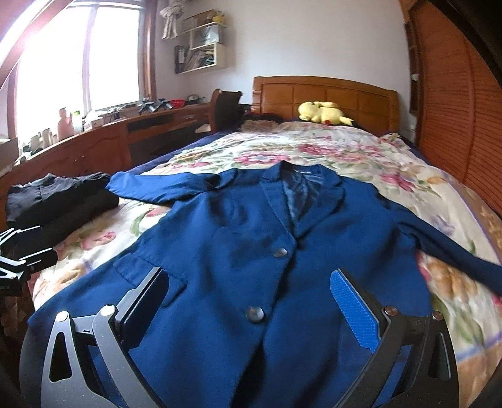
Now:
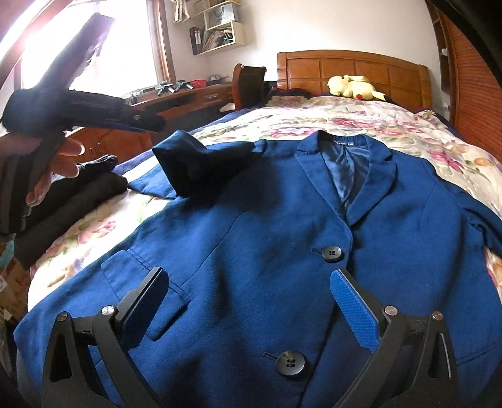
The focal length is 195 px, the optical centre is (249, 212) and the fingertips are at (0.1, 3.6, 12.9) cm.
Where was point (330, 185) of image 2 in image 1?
[285, 207]
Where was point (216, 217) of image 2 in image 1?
[202, 228]
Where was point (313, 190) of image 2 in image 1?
[270, 212]
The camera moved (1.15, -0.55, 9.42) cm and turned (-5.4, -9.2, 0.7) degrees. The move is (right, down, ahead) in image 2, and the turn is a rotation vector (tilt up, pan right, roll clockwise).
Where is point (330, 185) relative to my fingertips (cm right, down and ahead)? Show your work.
In image 1: (285, 207)
Lens distortion: too large to triangulate
Estimated depth: about 26.2 cm
Right of the camera: about 11.7 cm
Down from the camera: about -4.0 cm
From the fingertips = (right, down, depth) - fingertips = (11.7, -4.0, 26.2) - (0.1, 3.6, 12.9) = (11.6, -7.6, 13.3) cm
Would the fingertips close on that exact spot? no
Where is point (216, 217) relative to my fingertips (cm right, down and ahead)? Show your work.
In image 1: (202, 228)
Lens distortion: too large to triangulate
Estimated depth: about 22.4 cm
Right of the camera = (x - centre x) * depth / focal length = (216 - 249) * 22.4 / 195 = -3.8 cm
Down from the camera = (y - centre y) * depth / focal length = (217 - 212) * 22.4 / 195 = 0.6 cm
From the fingertips = (right, down, depth) - fingertips = (-3.8, 0.6, 22.4) - (0.1, 3.6, 12.9) = (-3.9, -3.0, 9.5) cm
Would the fingertips close on that exact spot? no
